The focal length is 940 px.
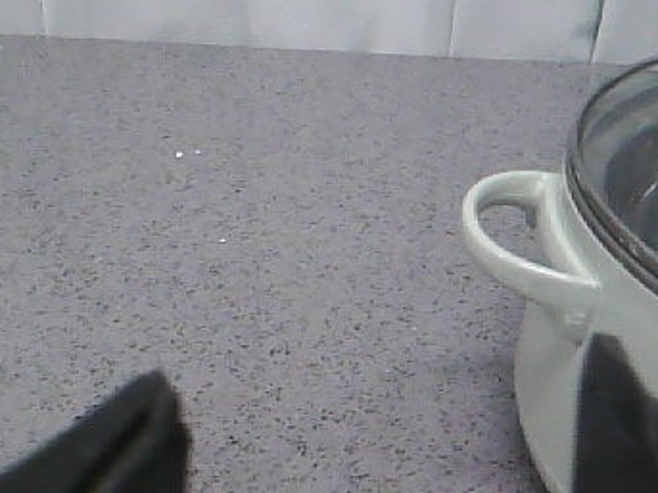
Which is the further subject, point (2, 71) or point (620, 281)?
point (2, 71)

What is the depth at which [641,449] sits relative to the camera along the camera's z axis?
9.7 centimetres

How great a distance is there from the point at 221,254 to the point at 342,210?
0.080 m

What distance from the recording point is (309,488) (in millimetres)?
378

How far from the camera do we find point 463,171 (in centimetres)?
59.3

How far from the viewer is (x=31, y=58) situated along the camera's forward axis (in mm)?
724

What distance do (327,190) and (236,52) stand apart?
222mm

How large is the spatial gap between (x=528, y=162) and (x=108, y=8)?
0.351 meters

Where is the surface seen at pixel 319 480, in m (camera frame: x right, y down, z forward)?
(-0.004, 0.094, 0.381)

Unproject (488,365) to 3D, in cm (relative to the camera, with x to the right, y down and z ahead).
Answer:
(7.5, 5.6, 44.0)

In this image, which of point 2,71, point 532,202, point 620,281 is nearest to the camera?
point 620,281

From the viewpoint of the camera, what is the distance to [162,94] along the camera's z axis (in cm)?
67.6

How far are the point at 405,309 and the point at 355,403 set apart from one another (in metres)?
0.074

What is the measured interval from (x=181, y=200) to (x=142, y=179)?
0.035 meters

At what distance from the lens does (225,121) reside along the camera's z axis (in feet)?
2.113

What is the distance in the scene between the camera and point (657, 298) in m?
0.267

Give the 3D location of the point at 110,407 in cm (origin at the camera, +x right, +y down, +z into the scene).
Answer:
(-2.3, 1.7, 10.4)

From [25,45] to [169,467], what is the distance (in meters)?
0.697

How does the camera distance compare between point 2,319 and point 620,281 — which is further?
point 2,319

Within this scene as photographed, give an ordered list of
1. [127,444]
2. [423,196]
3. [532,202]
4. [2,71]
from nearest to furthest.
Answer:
1. [127,444]
2. [532,202]
3. [423,196]
4. [2,71]

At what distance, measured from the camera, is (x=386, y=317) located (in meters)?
0.469

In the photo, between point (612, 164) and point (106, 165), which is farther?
point (106, 165)

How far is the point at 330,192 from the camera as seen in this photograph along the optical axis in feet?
1.865
